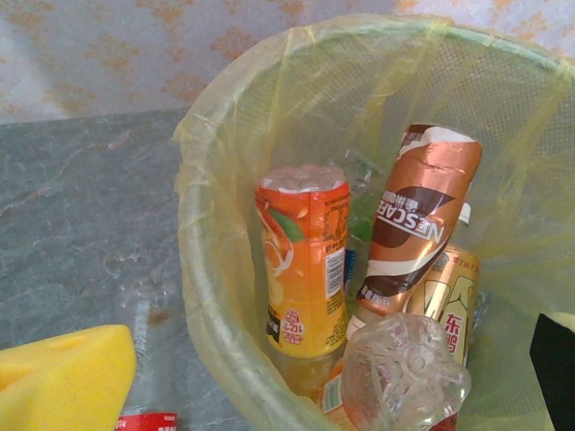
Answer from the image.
Query: In the camera image, is it false that the copper-brown label seen at [422, 212] isn't on the orange label seen at [304, 257]'s left? Format: JSON
Result: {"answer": "no"}
Query: Numbering them 1 and 2 from the left in this photo, which gets number 1, the copper-brown label seen at [422, 212] or the orange label seen at [304, 257]? Format: JSON
Result: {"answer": "the orange label"}
